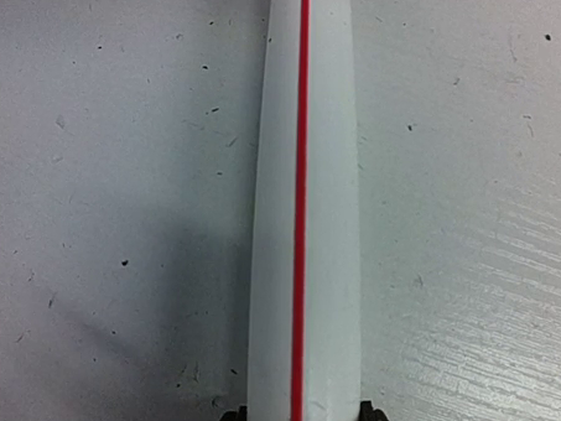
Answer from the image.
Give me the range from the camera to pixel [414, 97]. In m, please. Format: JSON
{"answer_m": 0.120}
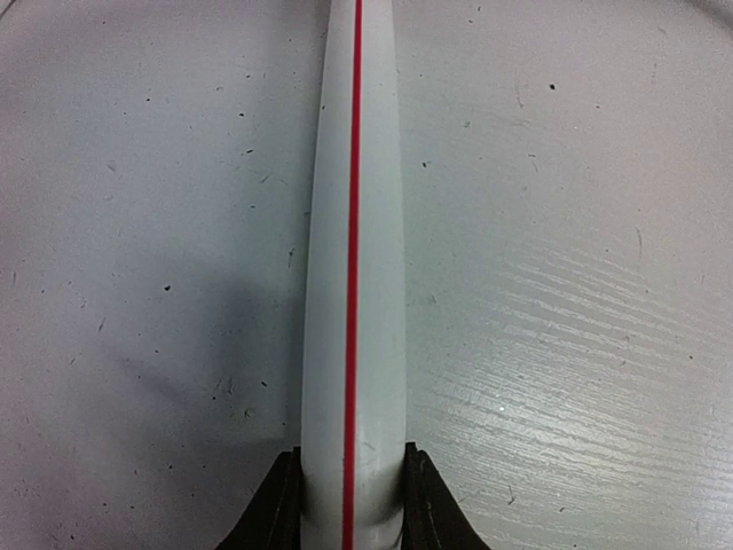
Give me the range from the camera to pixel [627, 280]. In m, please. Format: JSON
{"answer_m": 0.105}
